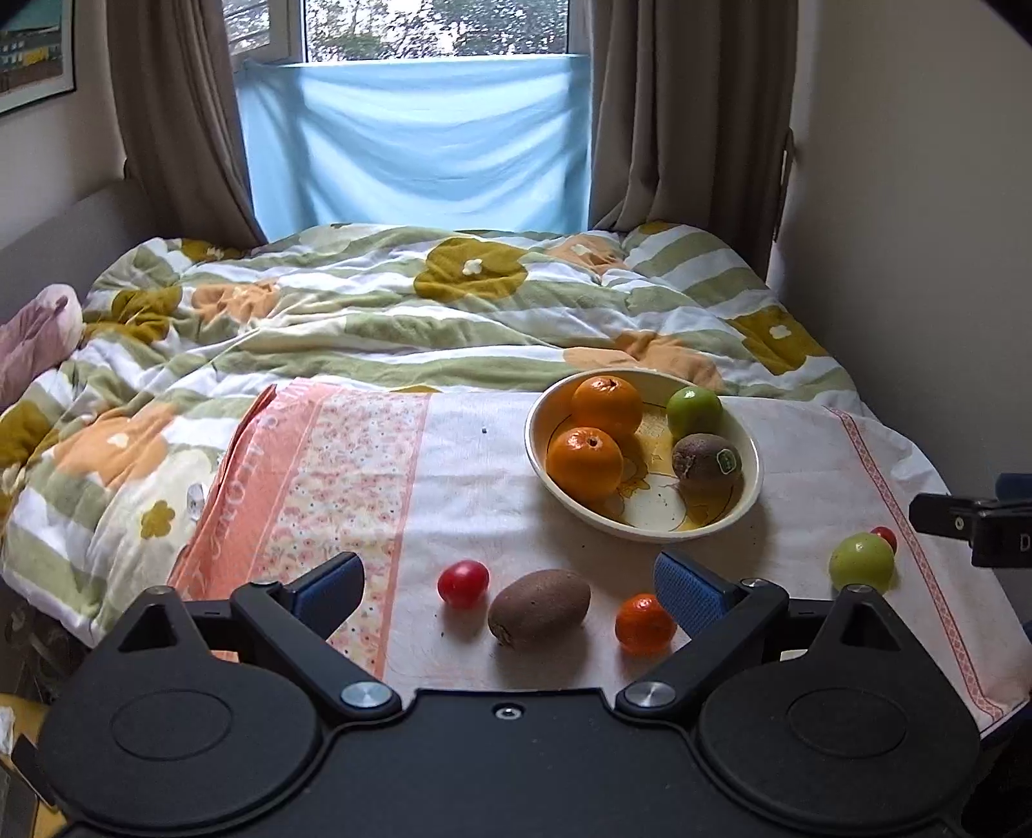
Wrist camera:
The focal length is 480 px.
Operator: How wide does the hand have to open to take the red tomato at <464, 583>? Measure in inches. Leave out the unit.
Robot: 1.1
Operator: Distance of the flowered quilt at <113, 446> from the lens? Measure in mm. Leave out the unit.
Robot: 633
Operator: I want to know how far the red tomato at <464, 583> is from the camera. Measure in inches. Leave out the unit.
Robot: 11.6
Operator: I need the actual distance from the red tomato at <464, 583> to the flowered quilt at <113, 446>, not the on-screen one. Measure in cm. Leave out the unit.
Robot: 75.1
